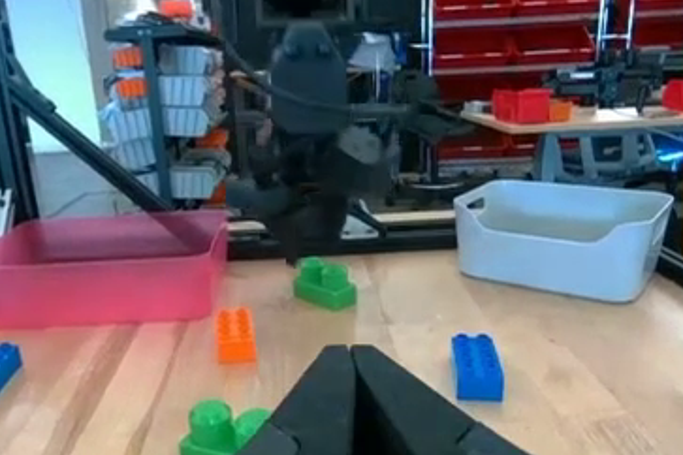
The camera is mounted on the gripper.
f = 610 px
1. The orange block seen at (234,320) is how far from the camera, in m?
0.533m.
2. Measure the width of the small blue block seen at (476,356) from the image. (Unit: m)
0.033m.
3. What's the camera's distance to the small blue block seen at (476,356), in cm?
45.1cm.
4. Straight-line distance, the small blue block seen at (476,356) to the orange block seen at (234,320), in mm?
205mm.
